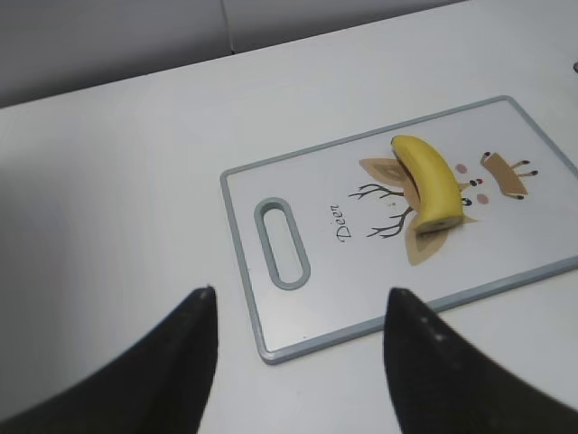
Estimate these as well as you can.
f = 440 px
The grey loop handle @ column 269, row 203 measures 3.8 centimeters across.
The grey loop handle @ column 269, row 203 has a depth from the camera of 46.5 centimeters.
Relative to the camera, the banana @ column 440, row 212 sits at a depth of 41.3 centimeters.
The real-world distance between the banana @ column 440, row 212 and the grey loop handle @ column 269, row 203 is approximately 17.0 centimeters.
